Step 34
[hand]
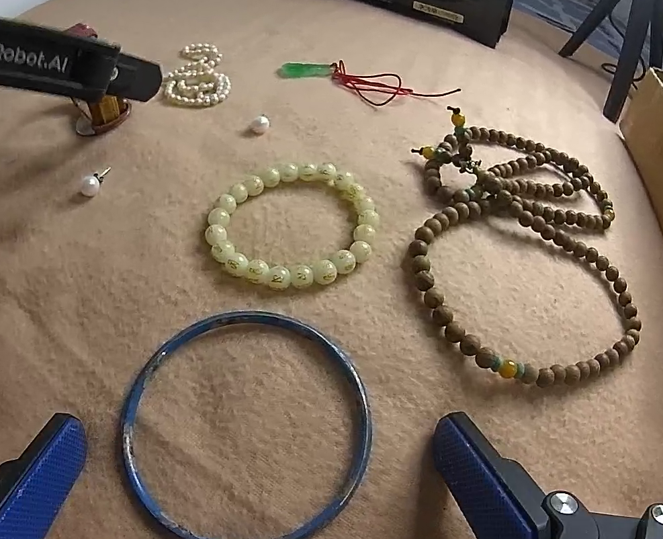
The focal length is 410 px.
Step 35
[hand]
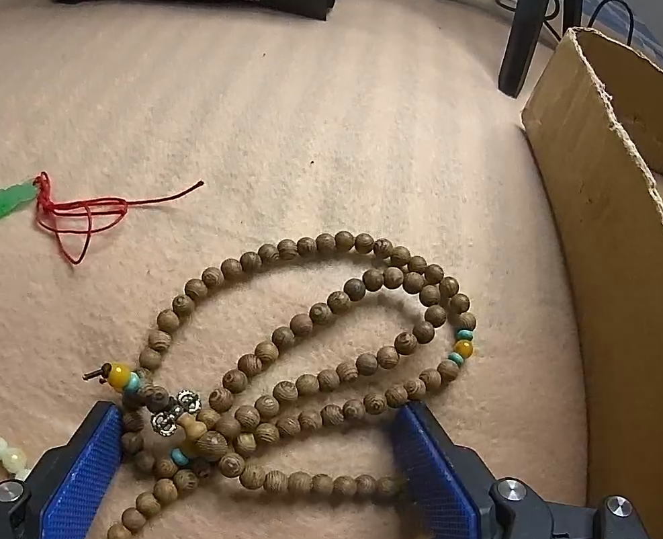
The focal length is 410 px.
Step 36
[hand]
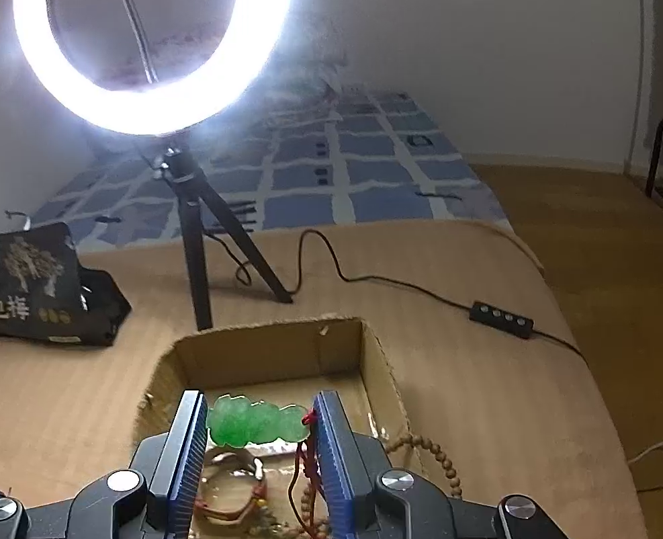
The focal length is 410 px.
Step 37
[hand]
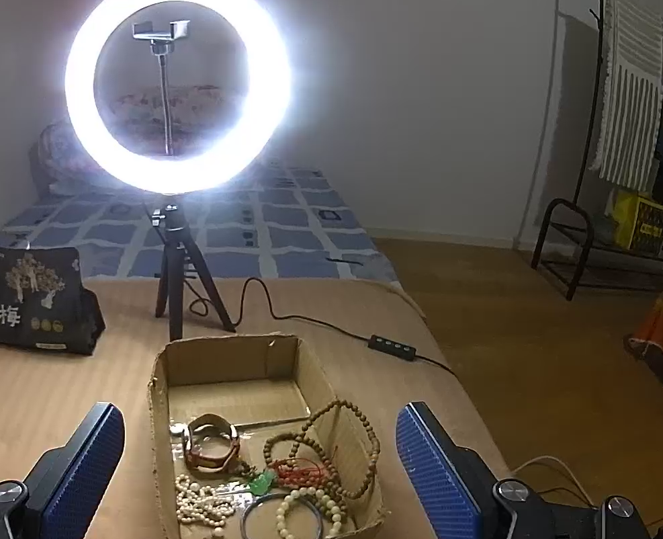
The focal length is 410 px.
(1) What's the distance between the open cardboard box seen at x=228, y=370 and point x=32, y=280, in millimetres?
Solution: Looks like 285 mm.
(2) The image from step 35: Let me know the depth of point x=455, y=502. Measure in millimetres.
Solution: The depth is 73 mm.
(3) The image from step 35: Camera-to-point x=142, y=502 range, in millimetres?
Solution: Point x=142, y=502 sits about 87 mm away.
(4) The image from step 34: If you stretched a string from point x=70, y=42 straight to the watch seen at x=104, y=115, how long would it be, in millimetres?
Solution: roughly 82 mm
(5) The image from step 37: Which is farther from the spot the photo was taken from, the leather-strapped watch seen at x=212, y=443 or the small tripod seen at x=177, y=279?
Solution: The small tripod is deeper.
